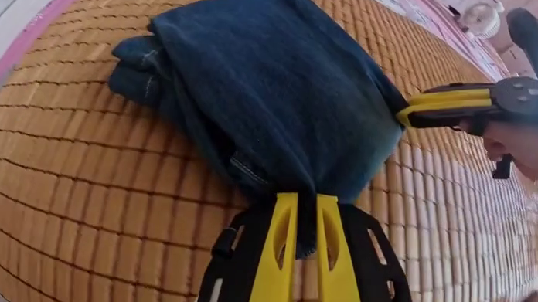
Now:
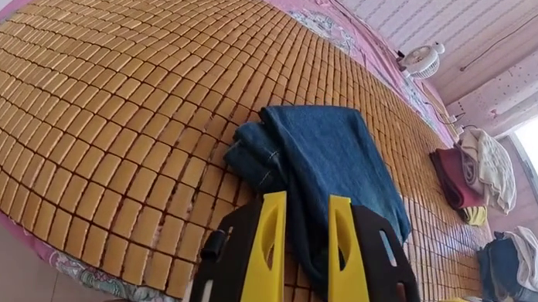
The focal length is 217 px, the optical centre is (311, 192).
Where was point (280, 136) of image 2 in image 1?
moved
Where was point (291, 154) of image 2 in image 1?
moved
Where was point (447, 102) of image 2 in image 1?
[498, 52]
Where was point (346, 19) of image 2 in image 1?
out of view
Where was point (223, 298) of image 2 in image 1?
on the gripper
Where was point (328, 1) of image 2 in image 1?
out of view
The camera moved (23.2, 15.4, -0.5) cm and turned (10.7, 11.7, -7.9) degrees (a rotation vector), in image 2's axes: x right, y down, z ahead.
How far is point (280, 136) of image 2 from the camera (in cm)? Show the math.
Match in image 1: it moved, so can't triangulate
Estimated depth ≈ 31.0 cm
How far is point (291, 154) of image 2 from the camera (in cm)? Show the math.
Match in image 1: it moved, so can't triangulate
Estimated depth ≈ 30.4 cm
